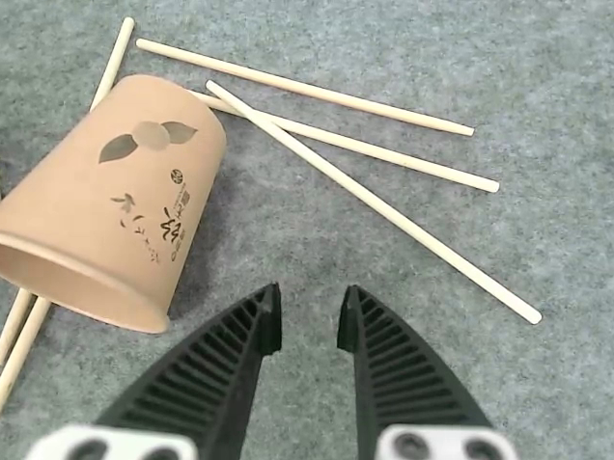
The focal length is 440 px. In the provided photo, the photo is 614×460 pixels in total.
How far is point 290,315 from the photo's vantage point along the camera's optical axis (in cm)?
19.1

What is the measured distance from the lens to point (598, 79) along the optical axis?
0.778ft

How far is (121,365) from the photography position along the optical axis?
0.184 metres

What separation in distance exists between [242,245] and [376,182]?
0.238 feet

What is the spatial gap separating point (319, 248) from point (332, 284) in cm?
1.8

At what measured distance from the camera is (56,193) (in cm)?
13.8

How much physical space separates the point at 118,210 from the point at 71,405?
91 millimetres

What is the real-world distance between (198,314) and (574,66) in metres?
0.237

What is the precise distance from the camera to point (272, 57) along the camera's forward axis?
24.7cm

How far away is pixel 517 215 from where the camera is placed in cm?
20.7

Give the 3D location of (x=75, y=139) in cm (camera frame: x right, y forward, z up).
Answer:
(-8.2, 15.5, 3.2)

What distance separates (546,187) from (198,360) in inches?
7.36

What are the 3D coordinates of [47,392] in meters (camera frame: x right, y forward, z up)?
(-0.107, 0.180, -0.067)

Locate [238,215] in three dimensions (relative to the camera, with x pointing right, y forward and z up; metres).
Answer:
(-0.033, 0.210, 0.007)

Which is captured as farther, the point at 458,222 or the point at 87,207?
the point at 458,222

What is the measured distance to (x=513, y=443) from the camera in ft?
0.554

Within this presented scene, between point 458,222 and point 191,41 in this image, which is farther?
point 191,41

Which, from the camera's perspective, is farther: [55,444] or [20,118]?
[20,118]

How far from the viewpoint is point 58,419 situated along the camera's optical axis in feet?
0.577

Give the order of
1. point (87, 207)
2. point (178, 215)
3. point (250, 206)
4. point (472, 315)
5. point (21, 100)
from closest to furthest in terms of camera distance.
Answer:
point (87, 207) → point (178, 215) → point (472, 315) → point (250, 206) → point (21, 100)

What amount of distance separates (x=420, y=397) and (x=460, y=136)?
0.551 ft

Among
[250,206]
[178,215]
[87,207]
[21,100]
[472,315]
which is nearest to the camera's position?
[87,207]

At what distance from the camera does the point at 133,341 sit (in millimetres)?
188
